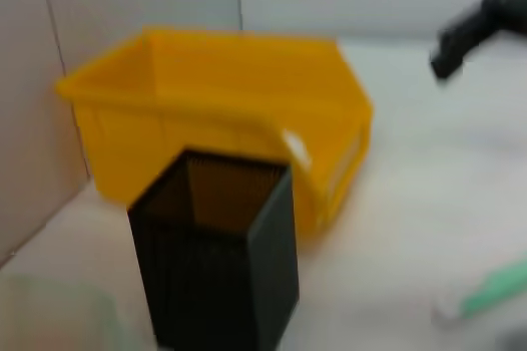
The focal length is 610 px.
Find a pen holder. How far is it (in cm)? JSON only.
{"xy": [217, 260], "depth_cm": 31.9}
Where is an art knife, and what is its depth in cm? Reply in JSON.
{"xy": [487, 291], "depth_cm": 38.1}
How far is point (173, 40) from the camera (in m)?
0.566
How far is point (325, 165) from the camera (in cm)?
44.4
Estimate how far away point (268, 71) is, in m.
0.533
